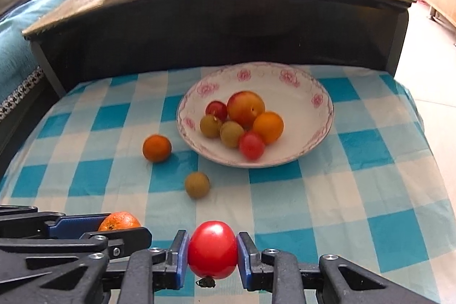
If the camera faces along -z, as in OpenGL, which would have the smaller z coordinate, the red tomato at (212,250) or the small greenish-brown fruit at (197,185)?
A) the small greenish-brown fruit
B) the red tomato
A)
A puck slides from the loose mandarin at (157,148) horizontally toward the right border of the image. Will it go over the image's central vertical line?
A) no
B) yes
B)
